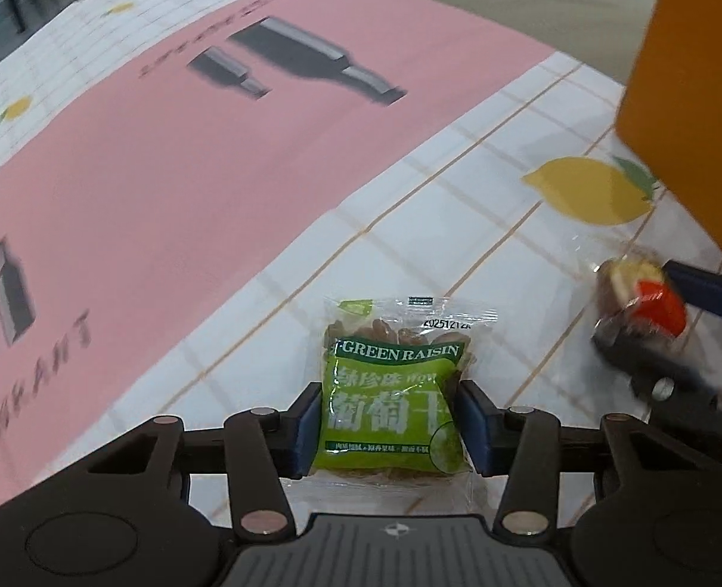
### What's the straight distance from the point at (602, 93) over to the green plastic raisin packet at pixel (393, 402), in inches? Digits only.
10.0

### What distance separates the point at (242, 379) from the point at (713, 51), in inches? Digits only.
10.3

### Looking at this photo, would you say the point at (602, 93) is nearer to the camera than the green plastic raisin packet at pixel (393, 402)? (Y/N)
N

